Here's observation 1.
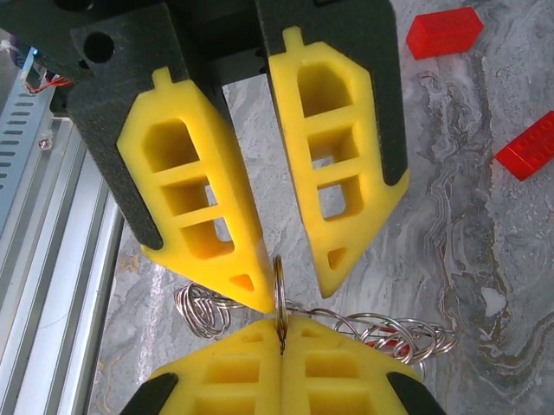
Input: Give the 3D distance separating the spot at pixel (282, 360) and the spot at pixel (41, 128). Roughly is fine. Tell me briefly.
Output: 344mm or so.
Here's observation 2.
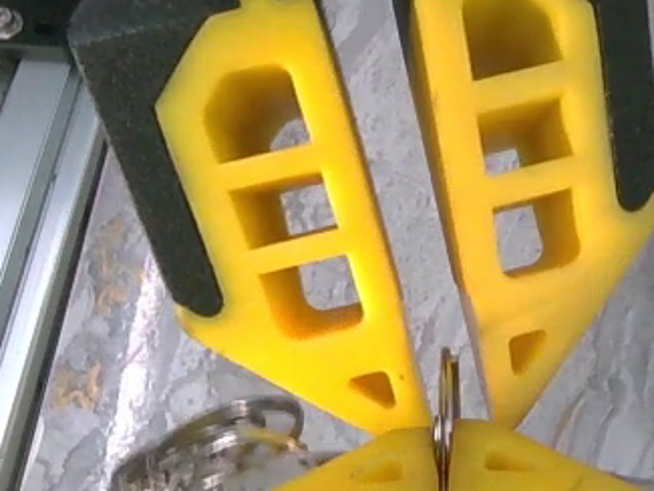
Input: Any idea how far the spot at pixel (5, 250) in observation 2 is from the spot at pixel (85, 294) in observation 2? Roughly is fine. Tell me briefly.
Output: 38mm or so.
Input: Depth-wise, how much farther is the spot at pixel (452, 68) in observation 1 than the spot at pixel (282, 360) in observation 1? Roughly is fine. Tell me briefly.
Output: Around 273mm, I think.
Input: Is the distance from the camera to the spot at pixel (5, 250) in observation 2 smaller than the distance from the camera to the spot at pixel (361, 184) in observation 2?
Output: No.
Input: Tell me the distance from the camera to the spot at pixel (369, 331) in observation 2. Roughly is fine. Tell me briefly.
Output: 98mm.
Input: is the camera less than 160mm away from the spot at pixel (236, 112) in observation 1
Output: No.
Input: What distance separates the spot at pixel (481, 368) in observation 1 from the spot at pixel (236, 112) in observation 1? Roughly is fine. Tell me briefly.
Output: Looks like 286mm.
